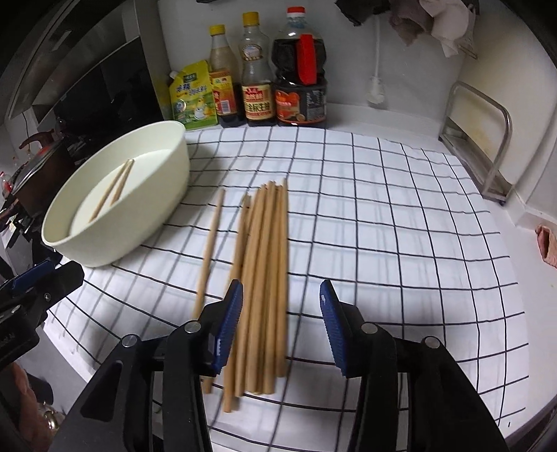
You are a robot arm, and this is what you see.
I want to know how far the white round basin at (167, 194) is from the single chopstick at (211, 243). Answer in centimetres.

8.5 centimeters.

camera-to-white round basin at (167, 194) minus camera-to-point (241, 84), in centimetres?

-13.3 centimeters.

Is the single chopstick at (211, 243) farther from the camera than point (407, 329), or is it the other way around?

The single chopstick at (211, 243).

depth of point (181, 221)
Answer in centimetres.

26.2 centimeters.

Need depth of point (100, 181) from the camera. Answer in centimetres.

33.6 centimeters.

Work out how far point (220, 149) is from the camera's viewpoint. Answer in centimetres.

36.8 centimeters.

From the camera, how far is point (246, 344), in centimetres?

15.8 centimeters.

